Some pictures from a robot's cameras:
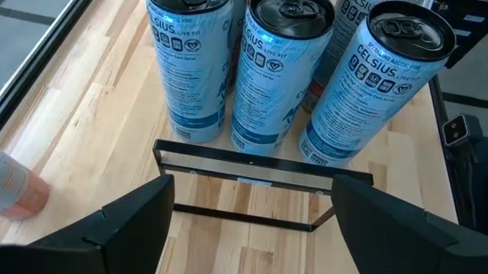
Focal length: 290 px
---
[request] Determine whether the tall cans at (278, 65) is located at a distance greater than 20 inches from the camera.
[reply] No
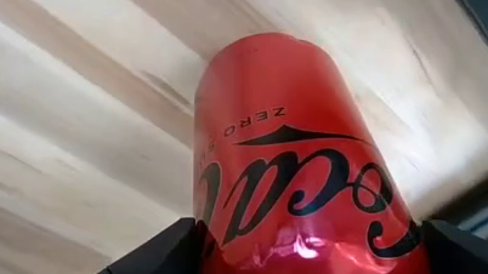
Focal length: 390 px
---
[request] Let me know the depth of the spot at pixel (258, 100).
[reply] 4.5 inches
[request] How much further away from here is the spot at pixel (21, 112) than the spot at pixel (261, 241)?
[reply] 4.6 inches
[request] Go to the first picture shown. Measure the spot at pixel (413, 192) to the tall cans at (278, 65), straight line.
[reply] 15.5 inches
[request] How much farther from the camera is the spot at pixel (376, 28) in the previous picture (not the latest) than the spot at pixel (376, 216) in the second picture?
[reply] 3.6 inches
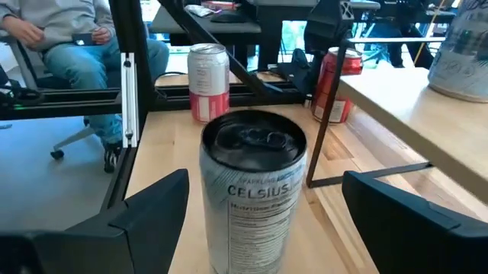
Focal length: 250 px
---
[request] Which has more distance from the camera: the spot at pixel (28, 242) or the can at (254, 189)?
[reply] The can at (254, 189)
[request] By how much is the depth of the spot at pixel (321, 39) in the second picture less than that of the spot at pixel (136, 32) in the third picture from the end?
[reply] 15.5 inches
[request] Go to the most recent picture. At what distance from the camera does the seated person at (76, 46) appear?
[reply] 50.2 inches
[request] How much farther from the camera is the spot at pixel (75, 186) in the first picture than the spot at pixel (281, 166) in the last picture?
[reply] 11.3 inches
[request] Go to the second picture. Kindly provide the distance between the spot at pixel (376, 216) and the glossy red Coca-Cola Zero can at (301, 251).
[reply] 0.8 inches
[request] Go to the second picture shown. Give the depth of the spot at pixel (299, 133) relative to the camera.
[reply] 4.0 inches
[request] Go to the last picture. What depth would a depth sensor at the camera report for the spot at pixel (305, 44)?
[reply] 19.4 inches
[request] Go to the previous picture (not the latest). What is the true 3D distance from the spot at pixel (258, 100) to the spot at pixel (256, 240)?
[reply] 1.8 inches
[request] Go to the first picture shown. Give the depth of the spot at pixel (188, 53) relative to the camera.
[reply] 7.4 inches
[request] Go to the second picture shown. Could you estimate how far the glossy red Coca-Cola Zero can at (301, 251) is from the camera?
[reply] 3.1 inches
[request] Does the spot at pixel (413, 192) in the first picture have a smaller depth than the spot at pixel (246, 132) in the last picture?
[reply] No
